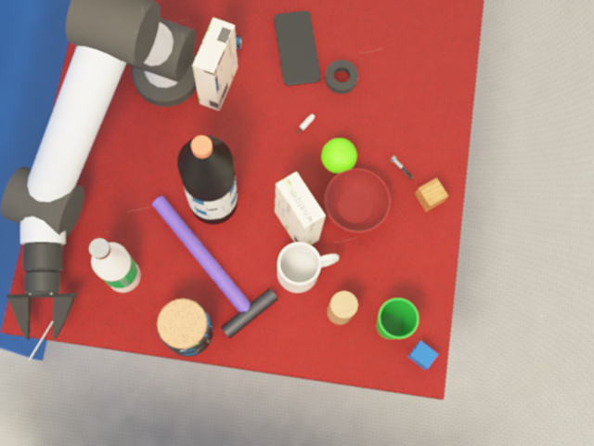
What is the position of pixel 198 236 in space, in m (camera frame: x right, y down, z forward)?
(-0.180, 0.025, 1.524)

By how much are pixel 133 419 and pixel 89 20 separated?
1182mm

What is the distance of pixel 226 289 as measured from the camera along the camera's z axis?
1478 mm

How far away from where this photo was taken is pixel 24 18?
1603 mm

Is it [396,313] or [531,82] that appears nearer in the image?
[396,313]

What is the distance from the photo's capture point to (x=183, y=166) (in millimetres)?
1295

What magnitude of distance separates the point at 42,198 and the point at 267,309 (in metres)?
0.433

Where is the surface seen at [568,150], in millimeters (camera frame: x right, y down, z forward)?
(739, -198, 2276)

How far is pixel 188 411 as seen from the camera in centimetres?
207.0

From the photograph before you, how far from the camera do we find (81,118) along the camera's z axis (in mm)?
1270

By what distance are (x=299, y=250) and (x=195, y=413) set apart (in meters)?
0.761

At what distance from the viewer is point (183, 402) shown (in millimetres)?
2074

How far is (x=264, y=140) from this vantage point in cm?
157.4

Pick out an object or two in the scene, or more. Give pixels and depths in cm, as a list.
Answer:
- bowl [357, 200]: 154.8 cm
- block [422, 355]: 145.7 cm

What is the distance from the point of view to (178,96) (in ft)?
5.095

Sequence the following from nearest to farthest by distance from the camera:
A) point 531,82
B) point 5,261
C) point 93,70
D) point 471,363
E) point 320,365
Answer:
point 93,70 < point 320,365 < point 5,261 < point 471,363 < point 531,82

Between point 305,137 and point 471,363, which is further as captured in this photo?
point 471,363

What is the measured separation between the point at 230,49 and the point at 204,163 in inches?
12.14
